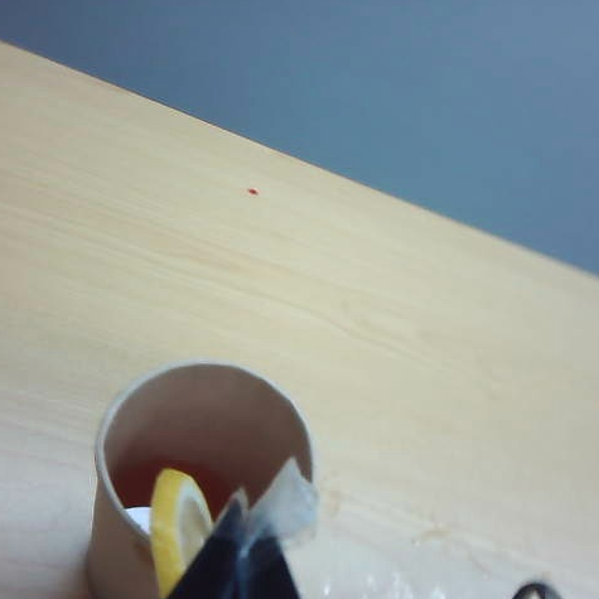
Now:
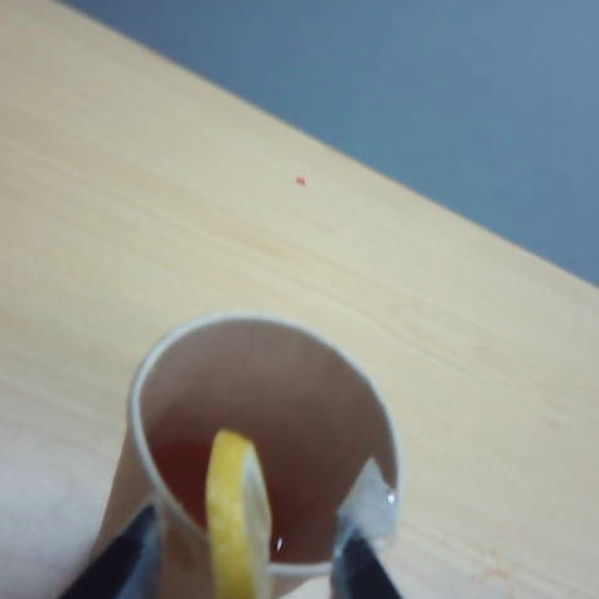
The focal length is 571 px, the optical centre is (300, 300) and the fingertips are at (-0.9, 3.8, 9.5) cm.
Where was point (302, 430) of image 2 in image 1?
[244, 441]
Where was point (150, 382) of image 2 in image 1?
[112, 431]
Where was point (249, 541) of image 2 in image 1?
[183, 552]
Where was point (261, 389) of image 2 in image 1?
[209, 413]
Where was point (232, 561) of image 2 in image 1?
[171, 568]
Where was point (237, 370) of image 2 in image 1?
[187, 402]
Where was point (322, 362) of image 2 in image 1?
[254, 391]
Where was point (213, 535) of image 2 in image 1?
[156, 552]
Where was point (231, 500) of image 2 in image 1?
[169, 525]
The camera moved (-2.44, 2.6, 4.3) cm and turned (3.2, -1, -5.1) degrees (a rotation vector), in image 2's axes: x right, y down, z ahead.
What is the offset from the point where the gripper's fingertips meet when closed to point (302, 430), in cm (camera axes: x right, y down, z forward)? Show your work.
Same point in image 1: (244, 441)
Lens distortion: small
Corrected for the turn = (244, 441) rotated by (-3.2, 1, 5.1) degrees = (239, 470)
Parallax in x = 239 - 302 = -63 px
Pixels from centre = 239 - 300 = -61 px
Depth = (focal length * move right - pixels from centre * move ahead) / parallax = (571 * (-2.44) - (-61) * 4.3) / (-63) = (-1393.24 - (-262.3)) / (-63) = -1130.94 / (-63) = 18.0 cm
Right of the camera = (x - centre x) * depth / focal length = (302 - 300) * 18.0 / 571 = 0.1 cm
Down from the camera = (y - centre y) * depth / focal length = (430 - 300) * 18.0 / 571 = 4.1 cm
From the fingertips = (right, down, depth) - fingertips = (0.1, 4.1, 18.0) - (-0.9, 3.8, 9.5) = (1.0, 0.3, 8.5) cm
Between the fingers? no
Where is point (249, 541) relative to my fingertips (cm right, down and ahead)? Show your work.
Same point in image 1: (183, 552)
Lens distortion: small
Corrected for the turn = (183, 552) rotated by (-3.2, 1, 5.1) degrees = (167, 579)
Parallax in x = 167 - 249 = -82 px
Pixels from centre = 167 - 300 = -133 px
Depth = (focal length * move right - pixels from centre * move ahead) / parallax = (571 * (-2.44) - (-133) * 4.3) / (-82) = (-1393.24 - (-571.9)) / (-82) = -821.34 / (-82) = 10.0 cm
Right of the camera = (x - centre x) * depth / focal length = (249 - 300) * 10.0 / 571 = -0.9 cm
Down from the camera = (y - centre y) * depth / focal length = (541 - 300) * 10.0 / 571 = 4.2 cm
From the fingertips = (right, down, depth) - fingertips = (-0.9, 4.2, 10.0) - (-0.9, 3.8, 9.5) = (0.0, 0.4, 0.5) cm
Between the fingers? yes
